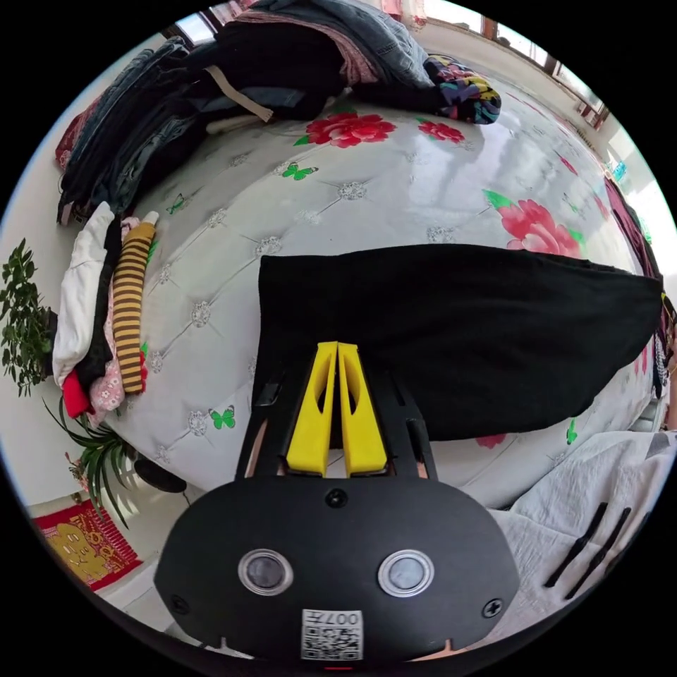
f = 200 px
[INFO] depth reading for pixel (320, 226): 214 mm.
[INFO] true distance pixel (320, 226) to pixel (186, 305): 217 mm.
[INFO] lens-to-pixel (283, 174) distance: 228 mm.
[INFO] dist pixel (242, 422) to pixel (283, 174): 352 mm.
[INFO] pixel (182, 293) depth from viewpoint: 234 mm.
